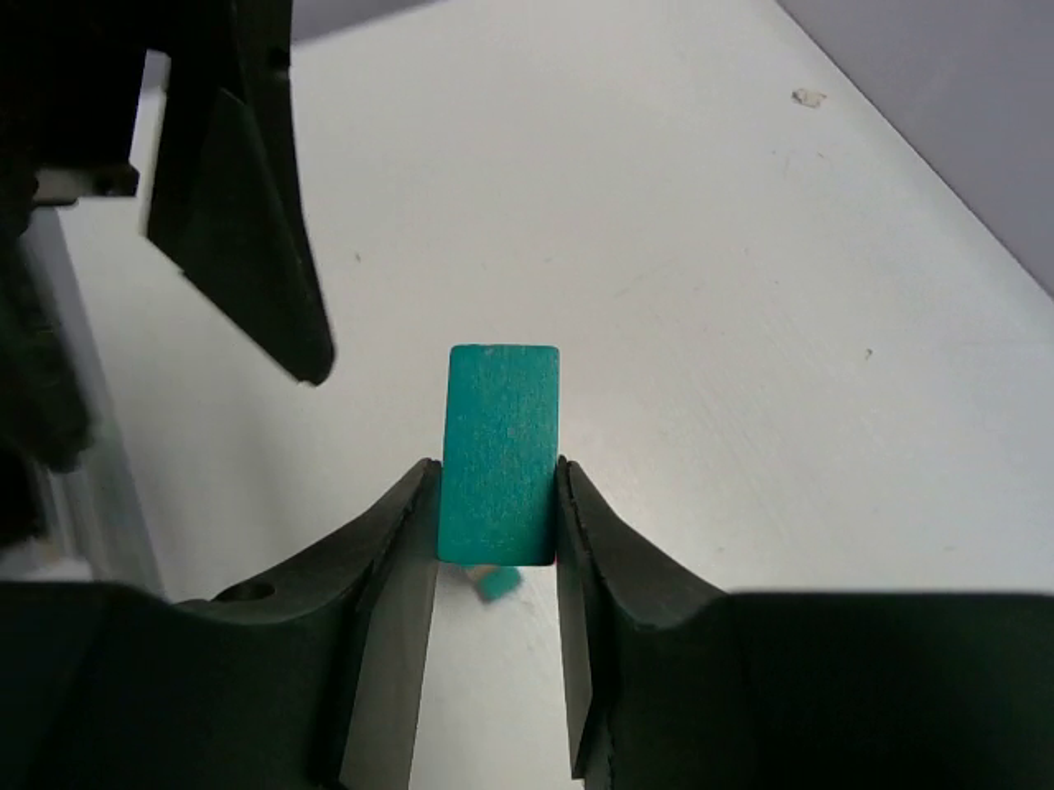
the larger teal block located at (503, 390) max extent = 0.049 metres
